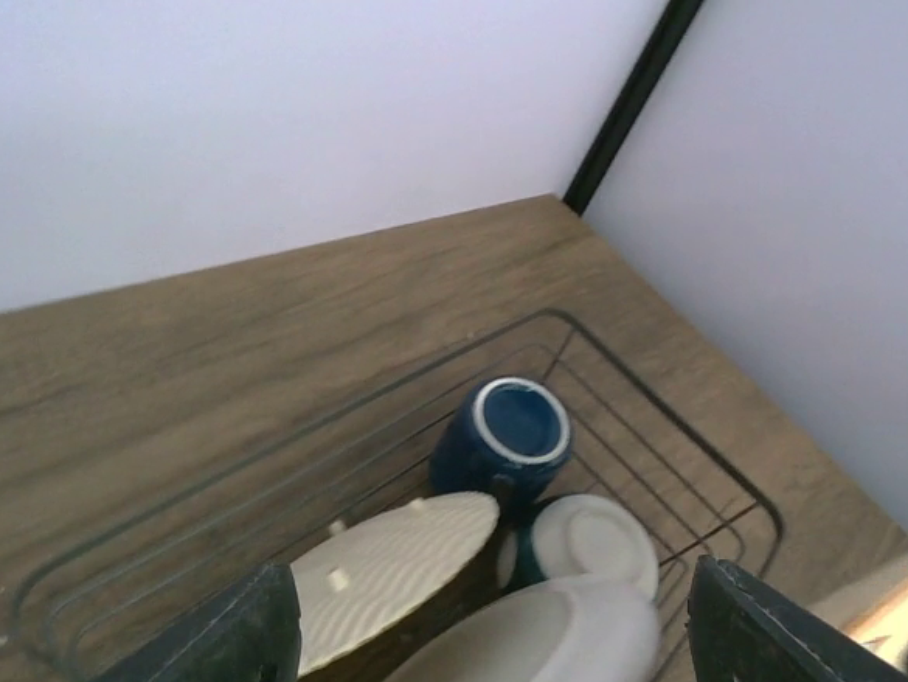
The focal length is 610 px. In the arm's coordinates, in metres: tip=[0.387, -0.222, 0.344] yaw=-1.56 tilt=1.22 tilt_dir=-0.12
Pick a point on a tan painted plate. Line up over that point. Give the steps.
Tan painted plate: pixel (362, 581)
Going straight down, the gripper lands: below the image
Gap right in the image ≈ 0.003 m
Gap up in the image ≈ 0.087 m
Image right, in the arm's axes = (cos(yaw), sin(yaw)) = (cos(-1.56), sin(-1.56)) = (0.011, -1.000)
Image up, in the arm's axes = (-sin(yaw), cos(yaw)) = (1.000, 0.011)
Move = gap right × image right + gap up × image up = 0.003 × (0.011, -1.000) + 0.087 × (1.000, 0.011) = (0.087, -0.002) m
Target = tip + move = (0.387, -0.222) + (0.087, -0.002) = (0.474, -0.224) m
Length of the move = √(0.087² + (-0.002)²) = 0.087 m
Already lined up (within 0.02 m)? 0.087 ≥ 0.02, so no
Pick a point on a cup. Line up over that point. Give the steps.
Cup: pixel (503, 446)
Going straight down, the gripper lands: below the image
Gap right in the image ≈ 0.086 m
Gap up in the image ≈ 0.207 m
Image right, in the arm's axes = (cos(yaw), sin(yaw)) = (cos(-1.56), sin(-1.56)) = (0.011, -1.000)
Image up, in the arm's axes = (-sin(yaw), cos(yaw)) = (1.000, 0.011)
Move = gap right × image right + gap up × image up = 0.086 × (0.011, -1.000) + 0.207 × (1.000, 0.011) = (0.208, -0.084) m
Target = tip + move = (0.387, -0.222) + (0.208, -0.084) = (0.595, -0.306) m
Length of the move = √(0.208² + (-0.084)²) = 0.224 m
Already lined up (within 0.02 m)? 0.224 ≥ 0.02, so no
